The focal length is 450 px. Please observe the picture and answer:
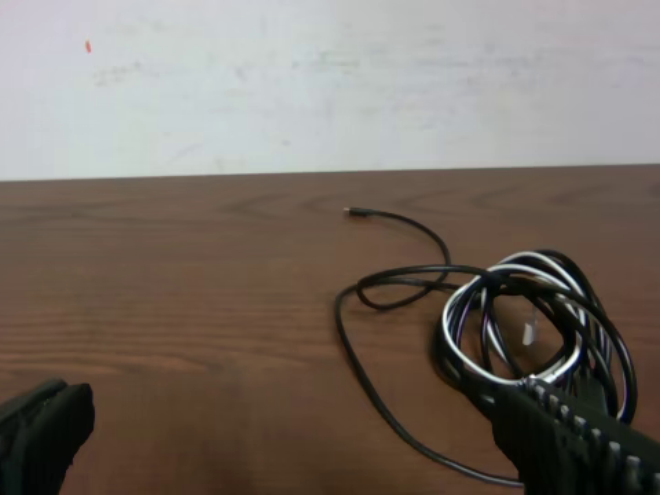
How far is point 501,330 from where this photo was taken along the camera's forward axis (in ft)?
1.179

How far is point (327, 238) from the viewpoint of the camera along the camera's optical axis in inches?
18.32

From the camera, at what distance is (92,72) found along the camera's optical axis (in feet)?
1.670

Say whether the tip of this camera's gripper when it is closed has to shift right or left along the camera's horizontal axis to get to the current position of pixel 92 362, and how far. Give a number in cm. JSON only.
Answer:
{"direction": "left", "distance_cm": 16.4}

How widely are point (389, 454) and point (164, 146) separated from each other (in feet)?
1.520

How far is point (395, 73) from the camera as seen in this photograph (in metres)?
0.547

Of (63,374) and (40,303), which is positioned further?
(40,303)

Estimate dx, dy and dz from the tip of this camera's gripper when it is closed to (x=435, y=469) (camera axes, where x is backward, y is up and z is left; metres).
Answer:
(-0.165, -0.093, -0.068)

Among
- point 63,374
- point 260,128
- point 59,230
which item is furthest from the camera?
point 260,128

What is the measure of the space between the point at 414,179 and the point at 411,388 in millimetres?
347

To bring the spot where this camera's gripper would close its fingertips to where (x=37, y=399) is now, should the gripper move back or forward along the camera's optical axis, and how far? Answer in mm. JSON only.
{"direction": "back", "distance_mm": 20}

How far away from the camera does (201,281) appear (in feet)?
1.310

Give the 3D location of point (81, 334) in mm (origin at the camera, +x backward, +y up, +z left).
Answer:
(-335, -69, 195)

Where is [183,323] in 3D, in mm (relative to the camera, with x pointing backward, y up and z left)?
(-351, -61, 118)

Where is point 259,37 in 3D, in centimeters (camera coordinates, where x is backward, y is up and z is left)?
(-50.9, 24.2, 8.2)

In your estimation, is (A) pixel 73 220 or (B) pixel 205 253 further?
(A) pixel 73 220

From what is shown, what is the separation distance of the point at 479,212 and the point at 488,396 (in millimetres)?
278

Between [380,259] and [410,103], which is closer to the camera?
[380,259]

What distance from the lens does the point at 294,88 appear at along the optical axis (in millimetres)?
541

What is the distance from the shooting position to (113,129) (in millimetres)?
546

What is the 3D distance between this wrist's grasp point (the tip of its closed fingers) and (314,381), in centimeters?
22.2

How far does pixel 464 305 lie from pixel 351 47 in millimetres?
346

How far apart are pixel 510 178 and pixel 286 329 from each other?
405 mm

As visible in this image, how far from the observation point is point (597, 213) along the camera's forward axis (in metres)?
0.529

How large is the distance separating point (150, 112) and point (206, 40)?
0.113m

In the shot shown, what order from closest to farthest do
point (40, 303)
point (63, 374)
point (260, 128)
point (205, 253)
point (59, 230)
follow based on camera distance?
point (63, 374), point (40, 303), point (205, 253), point (59, 230), point (260, 128)

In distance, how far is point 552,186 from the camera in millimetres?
586
